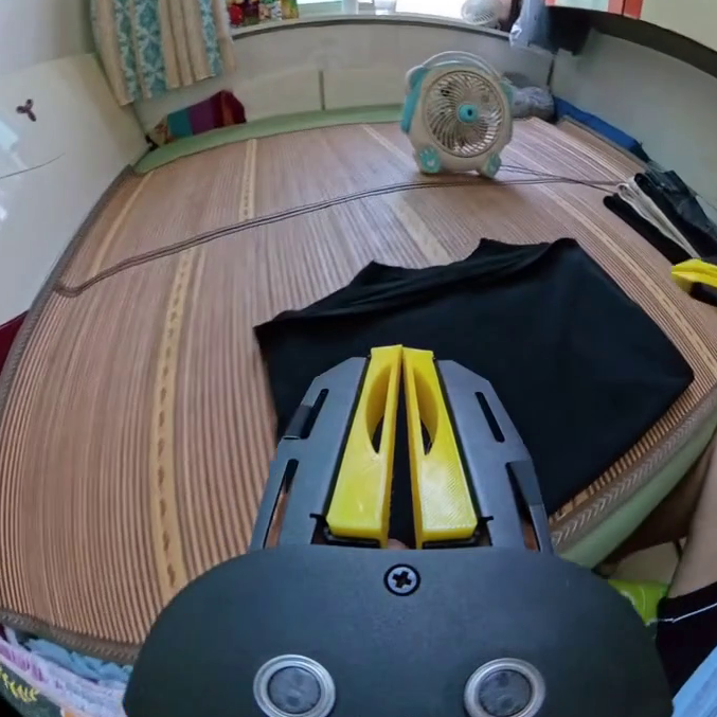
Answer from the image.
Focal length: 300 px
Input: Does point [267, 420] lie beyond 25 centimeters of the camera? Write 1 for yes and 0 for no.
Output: 1
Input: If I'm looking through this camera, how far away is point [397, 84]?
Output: roughly 133.8 centimeters
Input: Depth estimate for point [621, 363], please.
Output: roughly 39.3 centimeters
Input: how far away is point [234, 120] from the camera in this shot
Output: roughly 130.0 centimeters
